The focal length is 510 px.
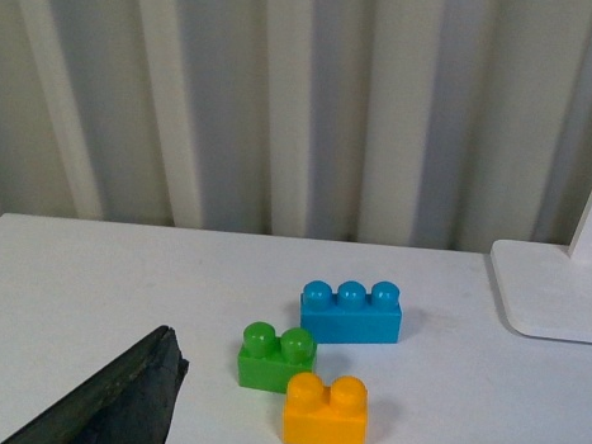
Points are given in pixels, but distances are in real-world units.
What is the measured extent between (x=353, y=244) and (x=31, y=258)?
40.0 cm

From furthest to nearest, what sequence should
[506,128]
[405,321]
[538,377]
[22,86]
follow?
[22,86]
[506,128]
[405,321]
[538,377]

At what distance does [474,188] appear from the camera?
0.66 metres

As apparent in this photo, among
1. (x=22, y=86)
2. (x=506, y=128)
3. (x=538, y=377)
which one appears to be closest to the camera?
(x=538, y=377)

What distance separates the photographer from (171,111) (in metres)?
0.64

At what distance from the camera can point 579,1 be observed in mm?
525

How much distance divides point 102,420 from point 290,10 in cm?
55.7

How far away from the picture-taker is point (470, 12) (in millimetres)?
564

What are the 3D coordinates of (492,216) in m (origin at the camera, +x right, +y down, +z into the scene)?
(0.260, -0.008, 0.652)

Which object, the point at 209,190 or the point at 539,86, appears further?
the point at 209,190

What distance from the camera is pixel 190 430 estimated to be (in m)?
0.41

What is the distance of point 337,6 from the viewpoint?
58.1 cm

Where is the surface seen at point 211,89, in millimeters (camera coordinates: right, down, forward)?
(-103, -162, 641)

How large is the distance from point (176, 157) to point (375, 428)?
424 millimetres

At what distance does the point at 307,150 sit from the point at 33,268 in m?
0.35

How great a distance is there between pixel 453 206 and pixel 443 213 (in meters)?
0.02

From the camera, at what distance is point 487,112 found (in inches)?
24.08

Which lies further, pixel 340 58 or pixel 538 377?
pixel 340 58

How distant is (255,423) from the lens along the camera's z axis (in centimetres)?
41.5

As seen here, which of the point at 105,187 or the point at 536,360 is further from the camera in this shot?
the point at 105,187

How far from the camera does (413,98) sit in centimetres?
59.0

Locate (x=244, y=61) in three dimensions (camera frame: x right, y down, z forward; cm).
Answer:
(-6.2, -19.4, 63.2)

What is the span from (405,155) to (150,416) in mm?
571
